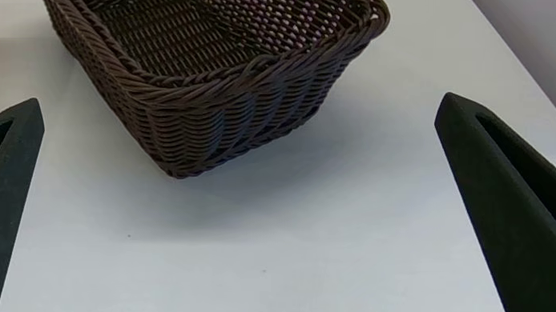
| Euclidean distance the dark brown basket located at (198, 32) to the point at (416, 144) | 22.2 cm |
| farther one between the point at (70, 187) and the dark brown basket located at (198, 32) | the dark brown basket located at (198, 32) |
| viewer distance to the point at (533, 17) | 53.5 cm |
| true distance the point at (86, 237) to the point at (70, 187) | 4.7 cm |
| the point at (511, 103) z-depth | 45.7 cm |
